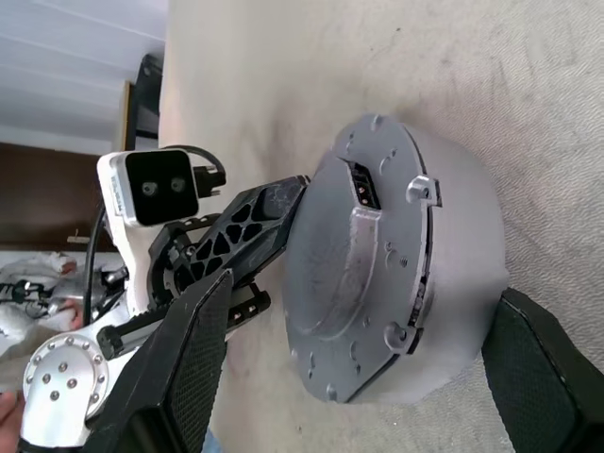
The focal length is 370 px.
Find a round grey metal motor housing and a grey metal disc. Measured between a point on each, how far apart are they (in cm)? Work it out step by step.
Round grey metal motor housing: pixel (394, 282), depth ≈ 8.0 cm
Grey metal disc: pixel (355, 255), depth ≈ 9.2 cm
Gap in the image plane ≈ 0.8 cm
Depth gap = 9.2 − 8.0 = 1.2 cm
Total distance = √(gap in the image plane² + depth gap²) = √(0.8² + 1.2²) = 1.4 cm
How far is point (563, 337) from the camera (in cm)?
7.2
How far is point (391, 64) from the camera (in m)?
0.157
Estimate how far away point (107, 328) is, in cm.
14.5
